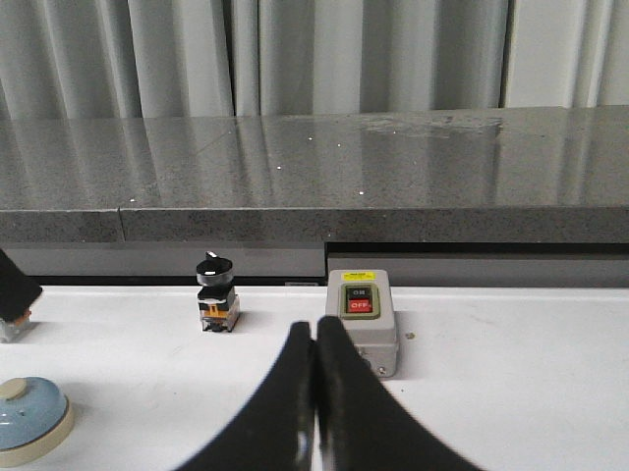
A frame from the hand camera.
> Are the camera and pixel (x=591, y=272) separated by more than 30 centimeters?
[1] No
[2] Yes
2
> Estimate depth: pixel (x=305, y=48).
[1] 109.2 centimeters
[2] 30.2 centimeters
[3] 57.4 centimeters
1
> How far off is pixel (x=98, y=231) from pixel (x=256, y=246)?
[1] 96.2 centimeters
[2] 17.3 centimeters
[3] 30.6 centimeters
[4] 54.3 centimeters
2
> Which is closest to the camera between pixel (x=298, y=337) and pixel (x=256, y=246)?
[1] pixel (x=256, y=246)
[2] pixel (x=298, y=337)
2
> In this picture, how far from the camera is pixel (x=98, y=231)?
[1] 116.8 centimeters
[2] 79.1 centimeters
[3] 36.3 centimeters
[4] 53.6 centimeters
4
